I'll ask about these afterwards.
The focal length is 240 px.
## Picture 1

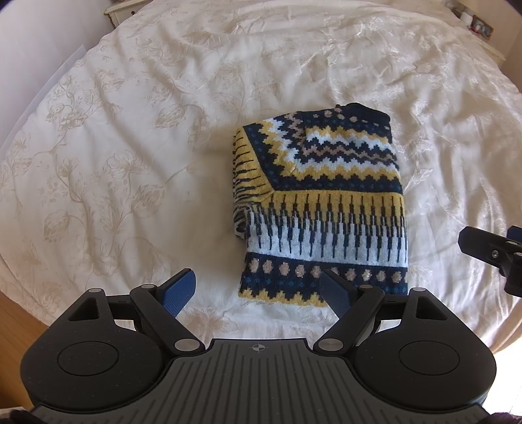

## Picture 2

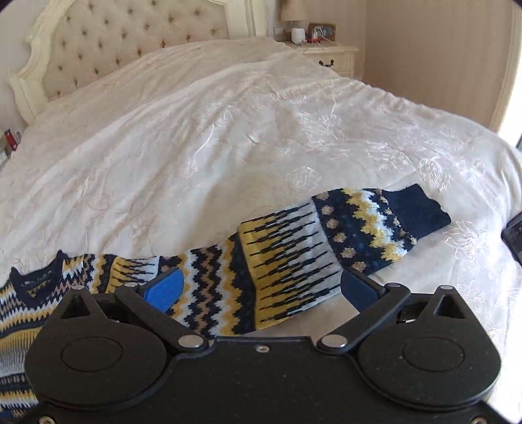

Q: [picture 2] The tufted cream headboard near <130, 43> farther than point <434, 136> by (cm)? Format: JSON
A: {"answer_cm": 68.5}
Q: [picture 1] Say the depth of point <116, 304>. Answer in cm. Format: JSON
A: {"answer_cm": 7.9}
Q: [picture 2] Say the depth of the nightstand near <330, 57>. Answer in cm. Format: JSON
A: {"answer_cm": 131.5}
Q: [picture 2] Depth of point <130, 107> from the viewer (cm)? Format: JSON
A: {"answer_cm": 73.0}
